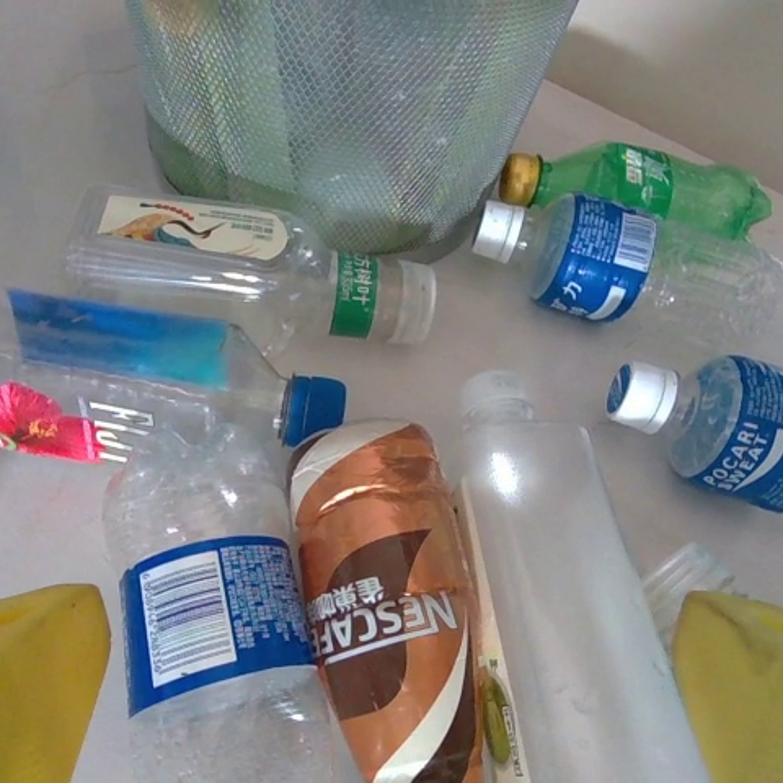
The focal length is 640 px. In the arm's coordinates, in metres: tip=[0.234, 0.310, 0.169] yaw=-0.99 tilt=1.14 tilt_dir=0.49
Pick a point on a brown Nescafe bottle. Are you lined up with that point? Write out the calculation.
Brown Nescafe bottle: at (390, 596)
Spot straight below the gripper: (318, 747)
Error right in the image ≈ 0.018 m
Error up in the image ≈ 0.040 m
Image right, in the arm's axes = (cos(yaw), sin(yaw)) = (cos(-0.99), sin(-0.99)) = (0.549, -0.836)
Image up, in the arm's axes = (-sin(yaw), cos(yaw)) = (0.836, 0.549)
Move = error right * image right + error up * image up = 0.018 * (0.549, -0.836) + 0.040 * (0.836, 0.549) = (0.043, 0.007) m
Goal = tip + move = (0.234, 0.310) + (0.043, 0.007) = (0.277, 0.317) m
Distance to move = sqrt(0.043^2 + 0.007^2) = 0.044 m
Lined up (within 0.02 m)? 0.044 >= 0.02, so no
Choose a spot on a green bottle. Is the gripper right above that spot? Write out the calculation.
Green bottle: at (720, 199)
Spot straight below the gripper: (318, 747)
Error right in the image ≈ 0.216 m
Error up in the image ≈ 0.290 m
Image right, in the arm's axes = (cos(yaw), sin(yaw)) = (cos(-0.99), sin(-0.99)) = (0.549, -0.836)
Image up, in the arm's axes = (-sin(yaw), cos(yaw)) = (0.836, 0.549)
Move = error right * image right + error up * image up = 0.216 * (0.549, -0.836) + 0.290 * (0.836, 0.549) = (0.361, -0.021) m
Goal = tip + move = (0.234, 0.310) + (0.361, -0.021) = (0.595, 0.289) m
Distance to move = sqrt(0.361^2 + (-0.021)^2) = 0.362 m
Lined up (within 0.02 m)? 0.362 >= 0.02, so no
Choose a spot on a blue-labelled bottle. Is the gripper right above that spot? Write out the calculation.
Blue-labelled bottle: at (759, 433)
Spot straight below the gripper: (318, 747)
Error right in the image ≈ 0.176 m
Error up in the image ≈ 0.121 m
Image right, in the arm's axes = (cos(yaw), sin(yaw)) = (cos(-0.99), sin(-0.99)) = (0.549, -0.836)
Image up, in the arm's axes = (-sin(yaw), cos(yaw)) = (0.836, 0.549)
Move = error right * image right + error up * image up = 0.176 * (0.549, -0.836) + 0.121 * (0.836, 0.549) = (0.198, -0.081) m
Goal = tip + move = (0.234, 0.310) + (0.198, -0.081) = (0.432, 0.229) m
Distance to move = sqrt(0.198^2 + (-0.081)^2) = 0.214 m
Lined up (within 0.02 m)? 0.214 >= 0.02, so no
